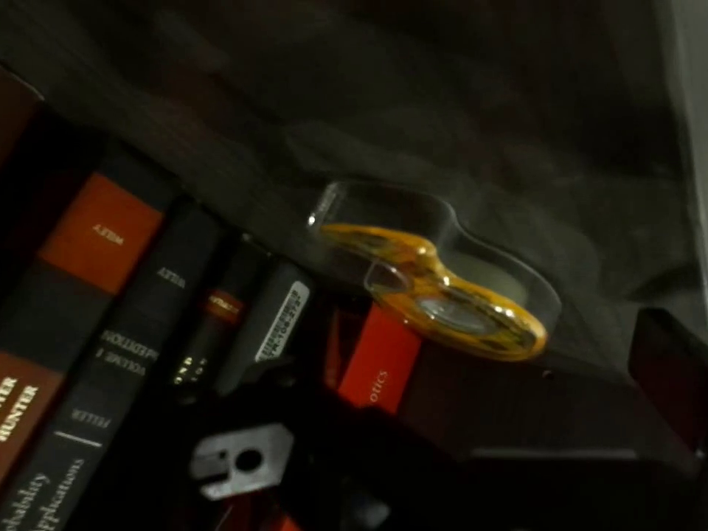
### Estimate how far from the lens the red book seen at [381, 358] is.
26.9 cm

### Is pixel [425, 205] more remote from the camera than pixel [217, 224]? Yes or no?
No

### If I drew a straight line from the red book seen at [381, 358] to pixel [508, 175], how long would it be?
16.2 cm

